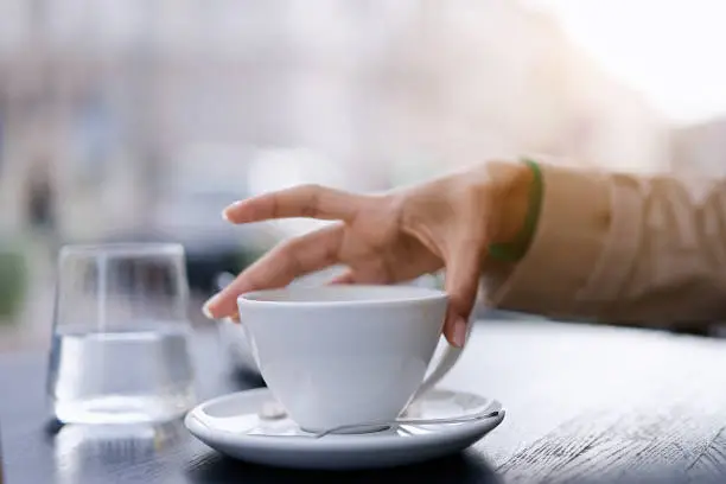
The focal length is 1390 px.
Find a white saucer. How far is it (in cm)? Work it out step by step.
Pixel: (338, 450)
Endpoints: (193, 433), (502, 419)
Size in the image = √((502 − 193)² + (433 − 419)²) = 309 px
Real size ≈ 12.7 cm
Distance from the camera = focal length × real size ÷ size in the image = 1390 × 12.7 ÷ 309 = 57.1 cm
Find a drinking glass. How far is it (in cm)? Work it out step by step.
Pixel: (121, 336)
Endpoints: (116, 421), (126, 243)
Size in the image = √((126 − 116)² + (421 − 243)²) = 178 px
Real size ≈ 9.1 cm
Distance from the camera = focal length × real size ÷ size in the image = 1390 × 9.1 ÷ 178 = 71.1 cm
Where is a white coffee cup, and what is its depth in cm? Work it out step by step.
Pixel: (346, 349)
Endpoints: (252, 346), (458, 351)
Size in the image = √((458 − 252)² + (351 − 346)²) = 206 px
Real size ≈ 9.0 cm
Distance from the camera = focal length × real size ÷ size in the image = 1390 × 9.0 ÷ 206 = 60.7 cm
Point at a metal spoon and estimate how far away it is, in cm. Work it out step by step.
Pixel: (405, 422)
Endpoints: (310, 434), (497, 415)
Size in the image = √((497 − 310)² + (434 − 415)²) = 188 px
Real size ≈ 8.4 cm
Distance from the camera = focal length × real size ÷ size in the image = 1390 × 8.4 ÷ 188 = 62.1 cm
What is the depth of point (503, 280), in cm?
93.3
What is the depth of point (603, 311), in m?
0.980
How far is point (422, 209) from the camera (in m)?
0.785
